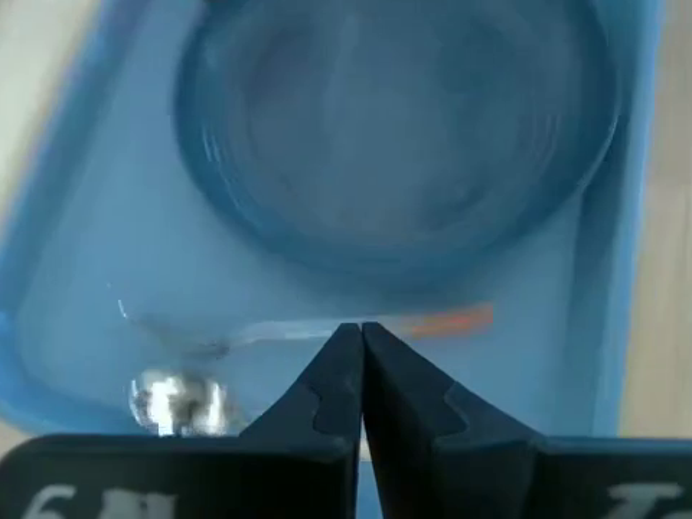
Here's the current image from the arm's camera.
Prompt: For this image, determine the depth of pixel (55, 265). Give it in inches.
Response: 10.9

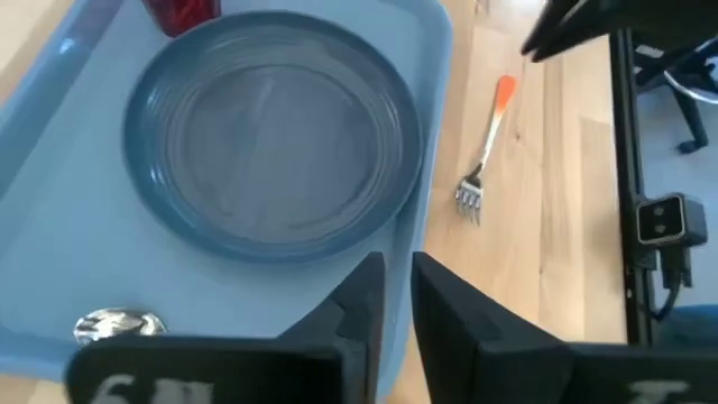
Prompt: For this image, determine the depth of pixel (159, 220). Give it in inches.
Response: 10.4

